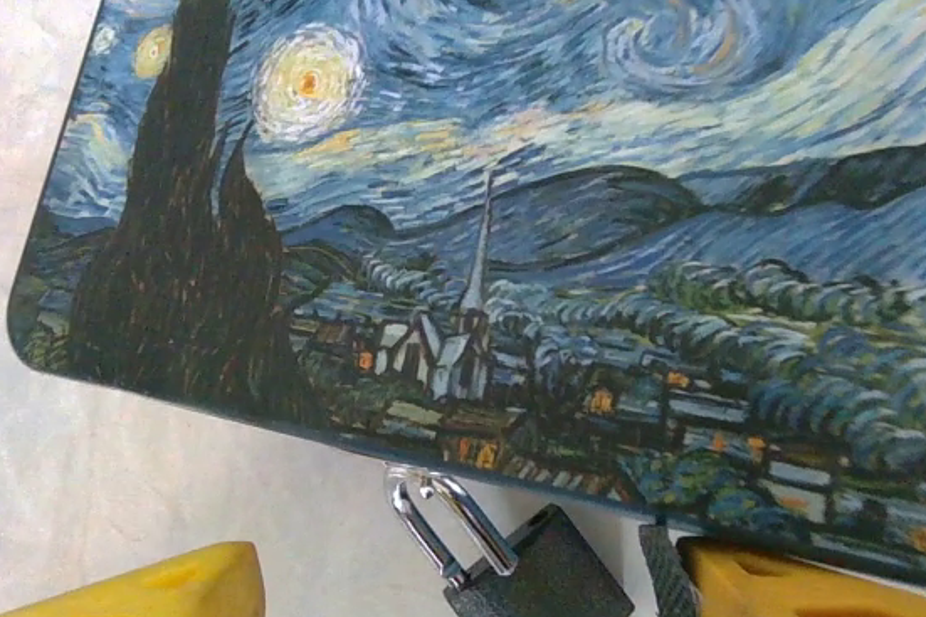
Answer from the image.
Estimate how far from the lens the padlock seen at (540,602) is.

5 inches

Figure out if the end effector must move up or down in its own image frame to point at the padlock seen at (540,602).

down

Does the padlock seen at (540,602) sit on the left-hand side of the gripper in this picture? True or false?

false

